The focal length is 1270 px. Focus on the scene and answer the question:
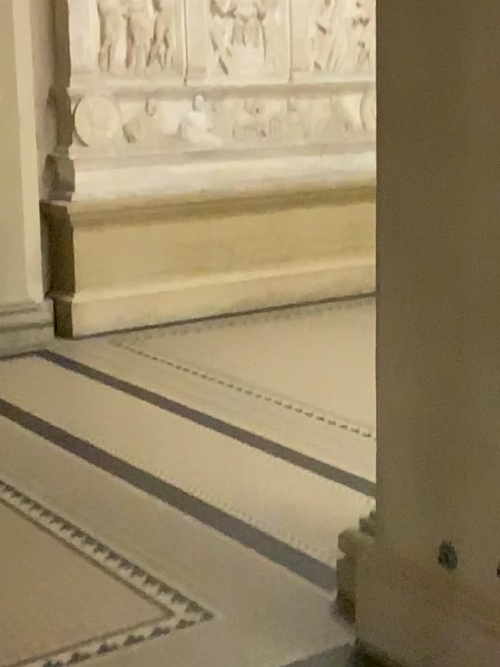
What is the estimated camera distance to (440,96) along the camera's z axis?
9.57ft

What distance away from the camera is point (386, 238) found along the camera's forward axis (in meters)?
3.13

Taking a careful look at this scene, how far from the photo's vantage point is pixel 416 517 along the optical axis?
3.18m

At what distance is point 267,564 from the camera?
386 centimetres

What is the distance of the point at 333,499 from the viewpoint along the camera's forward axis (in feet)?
14.6
